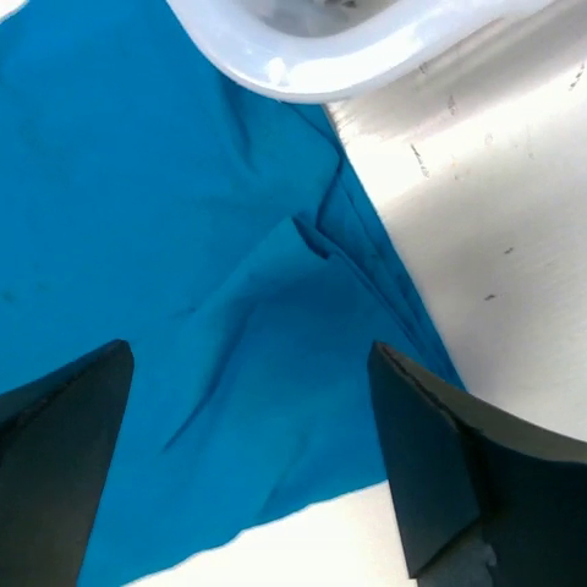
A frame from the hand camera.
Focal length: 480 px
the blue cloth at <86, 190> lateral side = left
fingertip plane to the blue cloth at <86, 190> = 0.12 m
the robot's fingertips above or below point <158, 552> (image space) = above
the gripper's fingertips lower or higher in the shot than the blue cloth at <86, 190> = lower
